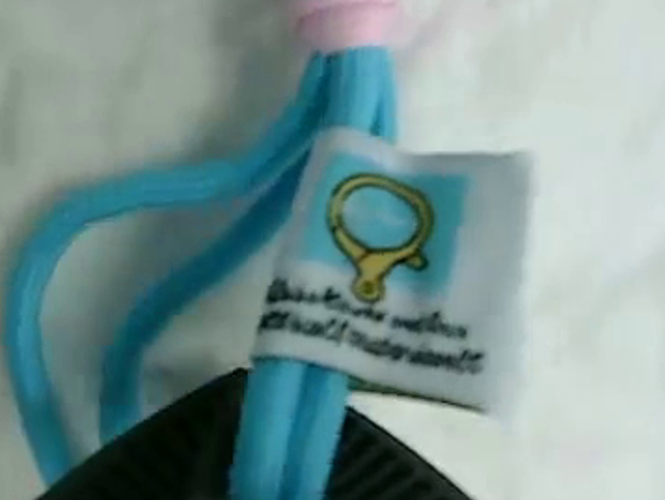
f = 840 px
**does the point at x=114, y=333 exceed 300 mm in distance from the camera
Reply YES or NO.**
NO

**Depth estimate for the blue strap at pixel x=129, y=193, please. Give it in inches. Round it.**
Roughly 5 in

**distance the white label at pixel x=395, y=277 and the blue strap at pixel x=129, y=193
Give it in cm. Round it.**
Roughly 5 cm

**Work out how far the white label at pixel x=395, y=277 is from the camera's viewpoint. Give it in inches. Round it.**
Roughly 4 in

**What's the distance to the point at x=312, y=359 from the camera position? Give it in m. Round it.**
Roughly 0.11 m

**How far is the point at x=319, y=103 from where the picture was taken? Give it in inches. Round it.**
Roughly 5 in

